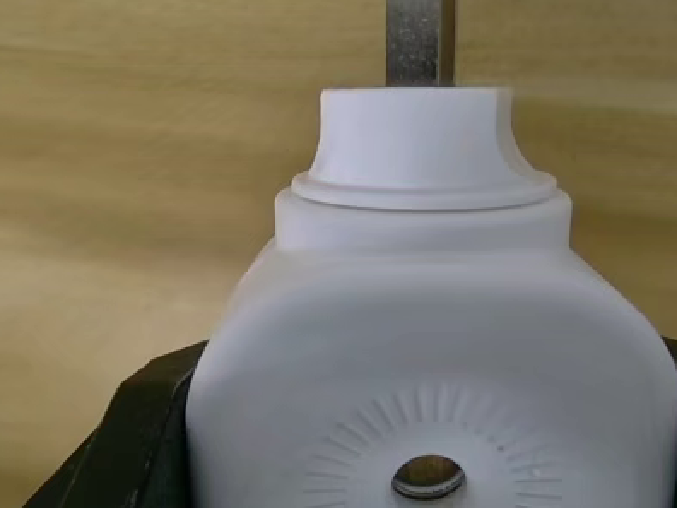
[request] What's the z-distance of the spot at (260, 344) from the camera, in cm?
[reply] 7.1 centimeters or so.
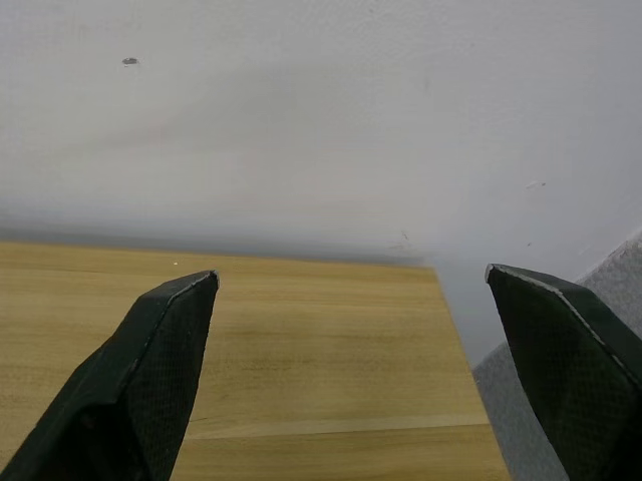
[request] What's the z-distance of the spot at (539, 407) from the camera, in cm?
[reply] 7.8 centimeters or so.
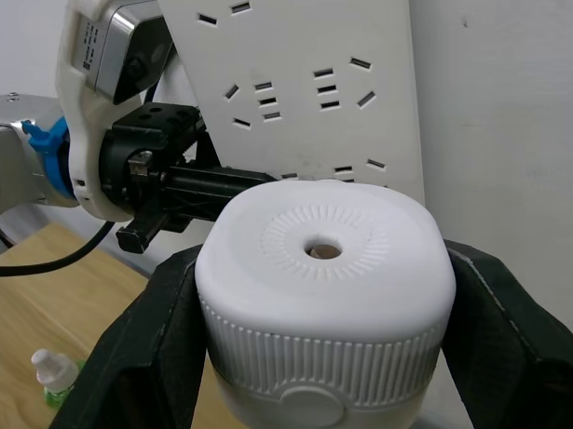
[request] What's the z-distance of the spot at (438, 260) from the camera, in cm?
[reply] 7.7 centimeters or so.
